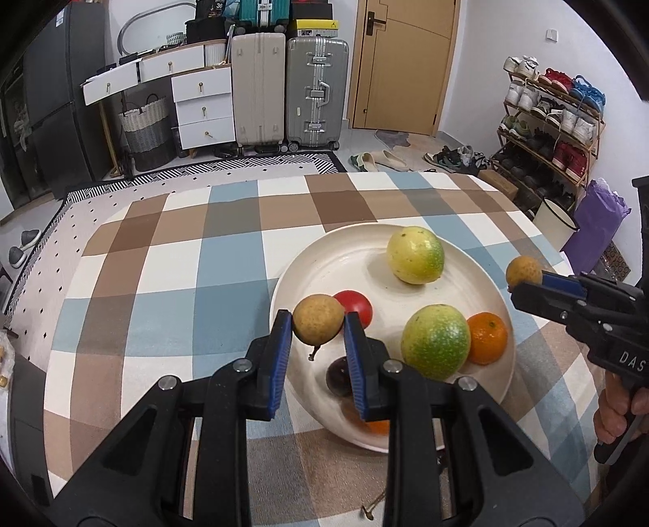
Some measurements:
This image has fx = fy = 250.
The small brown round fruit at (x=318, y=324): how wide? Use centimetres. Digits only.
2.7
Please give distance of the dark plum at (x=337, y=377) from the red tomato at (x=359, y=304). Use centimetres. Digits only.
5.2
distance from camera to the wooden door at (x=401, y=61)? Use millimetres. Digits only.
1790
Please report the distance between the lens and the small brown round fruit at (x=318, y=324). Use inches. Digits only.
4.5
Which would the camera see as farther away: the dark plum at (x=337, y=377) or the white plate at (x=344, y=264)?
white plate
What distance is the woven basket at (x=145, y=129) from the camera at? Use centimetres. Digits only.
120.3
